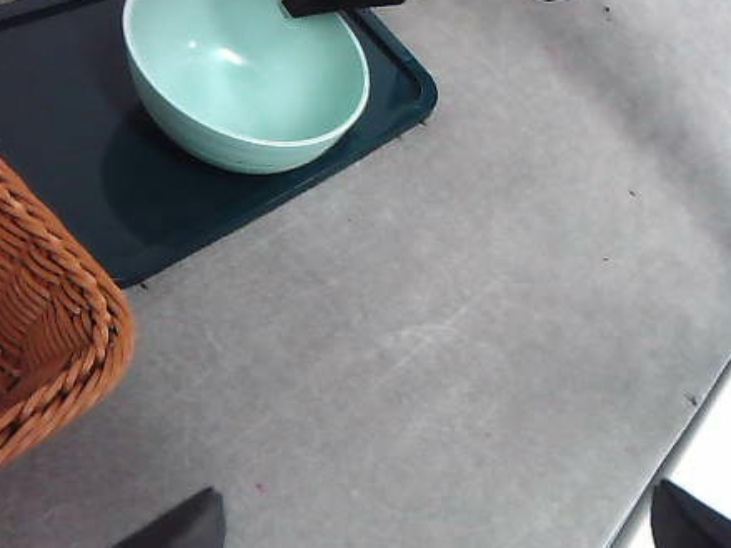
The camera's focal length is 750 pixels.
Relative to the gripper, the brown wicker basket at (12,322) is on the left.
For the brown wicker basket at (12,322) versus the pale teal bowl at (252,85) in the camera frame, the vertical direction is down.
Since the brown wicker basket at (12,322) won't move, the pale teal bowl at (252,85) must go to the left in the image to meet it.
